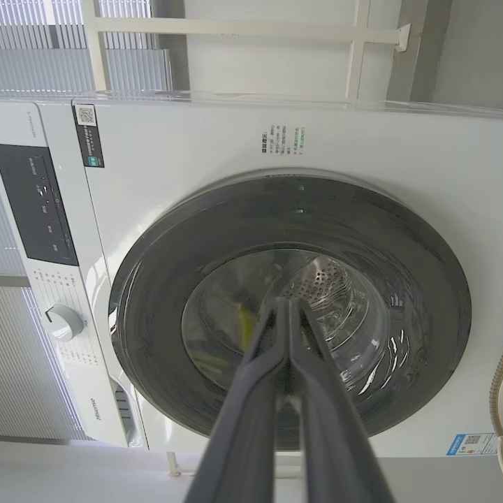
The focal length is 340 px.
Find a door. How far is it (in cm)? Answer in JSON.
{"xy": [151, 279], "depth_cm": 40.2}
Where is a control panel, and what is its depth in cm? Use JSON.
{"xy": [33, 202], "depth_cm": 40.7}
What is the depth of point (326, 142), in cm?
36.7
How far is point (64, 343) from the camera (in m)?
0.51
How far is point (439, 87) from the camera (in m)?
0.95
